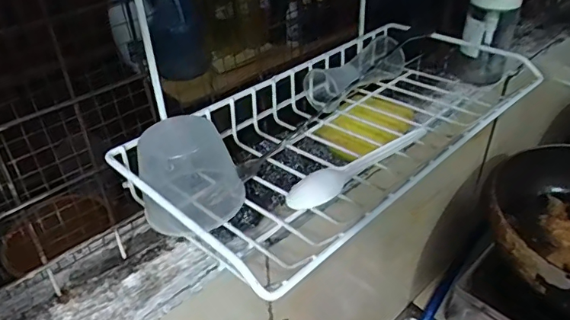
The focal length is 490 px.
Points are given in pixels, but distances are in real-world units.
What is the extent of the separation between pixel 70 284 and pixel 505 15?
0.559m

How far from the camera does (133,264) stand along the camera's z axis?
40.0cm

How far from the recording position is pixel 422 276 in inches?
30.07

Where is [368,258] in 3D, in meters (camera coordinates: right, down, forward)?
(0.131, 0.155, 0.766)

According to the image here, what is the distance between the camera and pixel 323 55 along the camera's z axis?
0.484 metres

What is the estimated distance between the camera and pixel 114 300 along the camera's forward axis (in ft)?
1.215

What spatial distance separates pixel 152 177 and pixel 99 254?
135mm

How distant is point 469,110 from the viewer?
45.9 cm

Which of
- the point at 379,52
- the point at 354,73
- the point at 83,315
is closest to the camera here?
the point at 83,315

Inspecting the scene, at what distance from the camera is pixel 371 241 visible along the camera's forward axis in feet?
2.442

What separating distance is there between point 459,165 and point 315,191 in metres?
0.420

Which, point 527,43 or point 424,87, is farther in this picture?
point 527,43

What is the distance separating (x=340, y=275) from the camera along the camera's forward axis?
0.799 m

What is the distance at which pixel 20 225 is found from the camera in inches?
13.27

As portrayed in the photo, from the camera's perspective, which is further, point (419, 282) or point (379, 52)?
point (419, 282)

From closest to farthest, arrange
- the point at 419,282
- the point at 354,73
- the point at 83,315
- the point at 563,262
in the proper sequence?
the point at 83,315 → the point at 354,73 → the point at 563,262 → the point at 419,282

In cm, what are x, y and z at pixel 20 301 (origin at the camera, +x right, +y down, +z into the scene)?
(-20.3, 10.9, 37.4)

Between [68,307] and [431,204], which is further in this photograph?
[431,204]

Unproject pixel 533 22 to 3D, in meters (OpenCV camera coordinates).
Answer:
(0.431, -0.239, 0.846)

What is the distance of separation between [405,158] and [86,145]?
9.57 inches

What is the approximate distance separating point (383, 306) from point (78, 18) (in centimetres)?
65.2

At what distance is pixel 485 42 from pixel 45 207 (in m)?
0.556

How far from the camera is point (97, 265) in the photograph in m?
0.399
